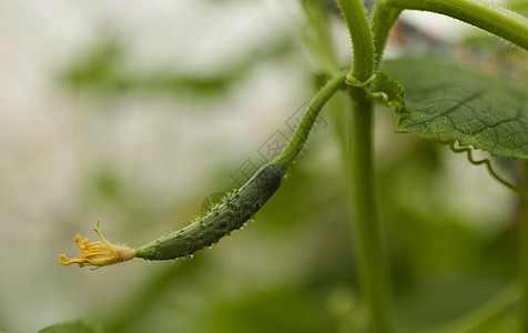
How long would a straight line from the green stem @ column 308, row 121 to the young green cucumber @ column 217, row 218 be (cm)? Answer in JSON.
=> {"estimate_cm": 4.8}
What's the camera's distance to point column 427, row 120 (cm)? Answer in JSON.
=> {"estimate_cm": 37.0}
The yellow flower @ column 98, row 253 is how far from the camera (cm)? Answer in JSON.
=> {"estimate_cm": 34.4}
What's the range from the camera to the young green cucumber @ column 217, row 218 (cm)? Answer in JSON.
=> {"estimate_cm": 34.3}
